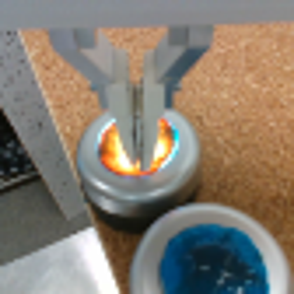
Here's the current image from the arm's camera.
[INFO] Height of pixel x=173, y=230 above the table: 38 mm.
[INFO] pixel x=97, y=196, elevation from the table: 26 mm.
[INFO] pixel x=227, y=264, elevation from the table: 48 mm.
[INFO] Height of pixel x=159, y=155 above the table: 41 mm.
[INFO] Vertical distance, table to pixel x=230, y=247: 46 mm.
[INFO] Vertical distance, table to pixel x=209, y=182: 0 mm.
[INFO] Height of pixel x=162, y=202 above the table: 29 mm.
